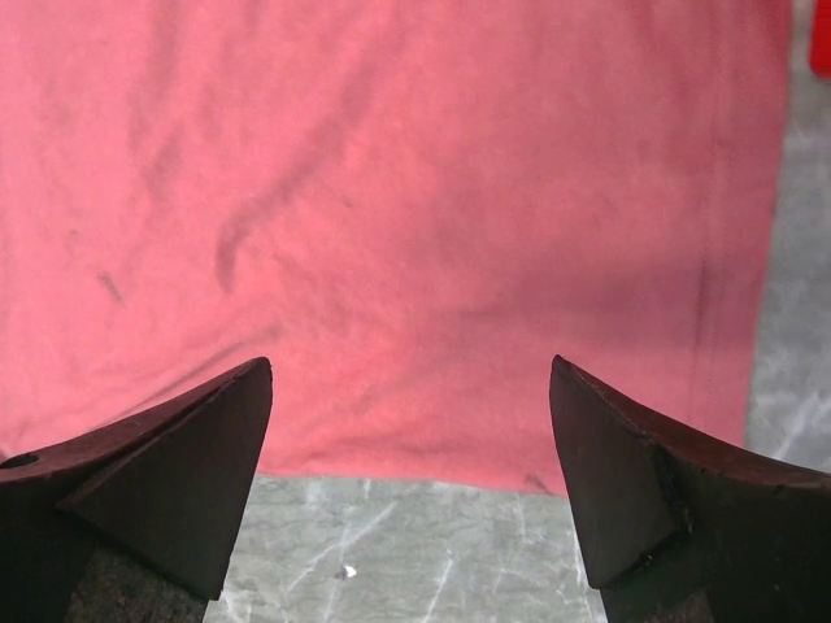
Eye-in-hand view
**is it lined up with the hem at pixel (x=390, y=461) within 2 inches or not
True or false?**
false

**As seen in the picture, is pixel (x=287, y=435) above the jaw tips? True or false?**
false

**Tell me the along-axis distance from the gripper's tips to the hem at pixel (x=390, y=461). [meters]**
0.016

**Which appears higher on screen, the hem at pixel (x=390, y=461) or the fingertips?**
the fingertips

